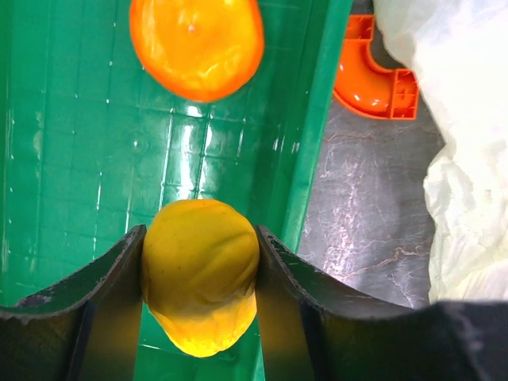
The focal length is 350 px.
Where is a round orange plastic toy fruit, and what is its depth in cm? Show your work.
Pixel: (196, 44)
Endpoints: (135, 51), (263, 51)
Apparent span = 263 − 135 = 128 px
Actual span ≈ 7.5 cm
Depth = focal length × actual span / apparent span = 350 × 7.5 / 128 = 20.5 cm
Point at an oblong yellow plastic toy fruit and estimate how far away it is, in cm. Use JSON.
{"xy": [200, 289], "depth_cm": 11.4}
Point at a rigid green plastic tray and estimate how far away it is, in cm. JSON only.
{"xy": [62, 159], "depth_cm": 27.5}
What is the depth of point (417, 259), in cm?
25.4
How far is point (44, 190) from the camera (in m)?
0.28
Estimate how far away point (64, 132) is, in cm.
27.0
